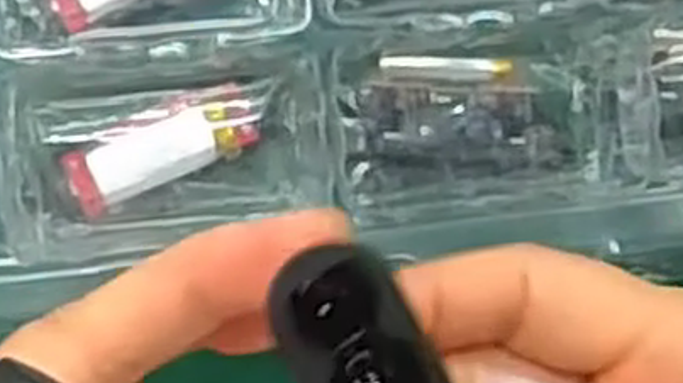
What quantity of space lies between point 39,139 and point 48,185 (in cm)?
1.1

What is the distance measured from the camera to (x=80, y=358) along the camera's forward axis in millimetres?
209

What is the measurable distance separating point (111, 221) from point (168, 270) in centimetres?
8.7

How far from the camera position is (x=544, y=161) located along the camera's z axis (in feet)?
1.012

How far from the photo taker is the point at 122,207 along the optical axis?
0.961 ft

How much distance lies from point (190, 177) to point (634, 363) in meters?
0.115

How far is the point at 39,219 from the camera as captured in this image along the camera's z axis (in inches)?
11.11

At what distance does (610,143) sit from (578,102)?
12 mm

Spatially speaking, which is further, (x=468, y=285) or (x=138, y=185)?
(x=138, y=185)

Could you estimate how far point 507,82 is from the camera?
1.050 ft

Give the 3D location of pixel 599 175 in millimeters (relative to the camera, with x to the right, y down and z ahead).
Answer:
(61, -4, 303)

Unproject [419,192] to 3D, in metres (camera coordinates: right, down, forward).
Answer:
(0.019, 0.000, 0.302)

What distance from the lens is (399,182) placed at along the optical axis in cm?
30.6

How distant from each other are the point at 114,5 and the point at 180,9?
0.015 metres

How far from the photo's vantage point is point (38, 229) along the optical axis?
282 millimetres

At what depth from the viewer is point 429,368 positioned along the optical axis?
194 millimetres

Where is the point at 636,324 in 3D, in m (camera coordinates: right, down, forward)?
(0.052, 0.023, 0.226)

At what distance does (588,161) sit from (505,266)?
0.083m

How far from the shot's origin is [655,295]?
0.229 metres

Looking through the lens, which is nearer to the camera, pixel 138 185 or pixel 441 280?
pixel 441 280
